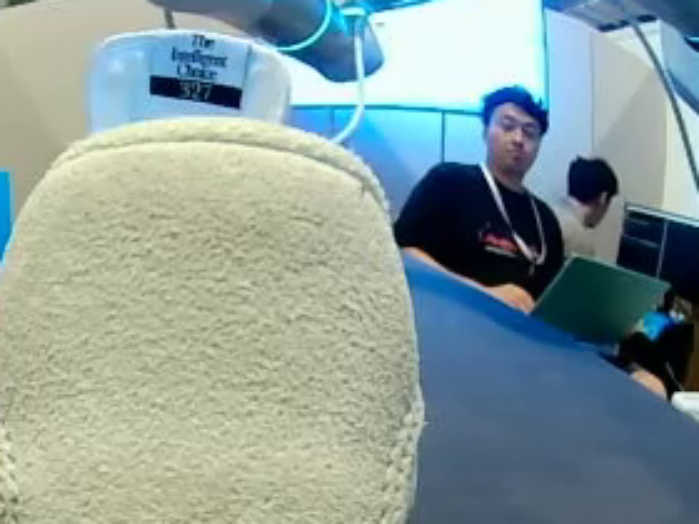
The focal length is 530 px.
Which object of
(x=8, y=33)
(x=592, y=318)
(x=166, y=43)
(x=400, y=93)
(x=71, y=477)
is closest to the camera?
(x=71, y=477)

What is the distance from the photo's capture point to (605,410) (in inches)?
12.93

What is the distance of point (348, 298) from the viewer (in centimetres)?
6.9

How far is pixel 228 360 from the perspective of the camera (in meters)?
0.06

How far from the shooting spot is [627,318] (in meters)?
1.15

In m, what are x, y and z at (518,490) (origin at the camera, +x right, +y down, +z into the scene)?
(0.081, 0.095, 0.216)

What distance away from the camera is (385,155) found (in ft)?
7.16

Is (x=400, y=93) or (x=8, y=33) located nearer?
(x=400, y=93)

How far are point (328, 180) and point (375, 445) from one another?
36mm

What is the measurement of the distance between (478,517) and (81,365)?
18.3cm

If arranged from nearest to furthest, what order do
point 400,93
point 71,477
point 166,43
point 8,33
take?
point 71,477 < point 166,43 < point 400,93 < point 8,33

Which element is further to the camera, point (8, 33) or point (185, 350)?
point (8, 33)

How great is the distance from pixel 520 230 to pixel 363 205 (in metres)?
1.52

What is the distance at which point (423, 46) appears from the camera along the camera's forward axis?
6.130ft

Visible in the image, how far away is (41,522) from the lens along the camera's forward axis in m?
0.05

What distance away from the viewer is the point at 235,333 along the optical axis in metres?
0.06

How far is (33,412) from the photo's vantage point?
55 millimetres

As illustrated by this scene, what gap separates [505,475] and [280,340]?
0.20 m

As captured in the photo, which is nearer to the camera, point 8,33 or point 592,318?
point 592,318

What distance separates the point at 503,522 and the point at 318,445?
0.17 metres

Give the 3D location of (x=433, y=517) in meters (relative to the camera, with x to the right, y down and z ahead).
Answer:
(0.037, 0.095, 0.187)

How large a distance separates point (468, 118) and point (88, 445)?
210.6 centimetres

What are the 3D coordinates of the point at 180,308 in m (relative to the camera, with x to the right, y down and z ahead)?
(-0.020, 0.005, 0.062)
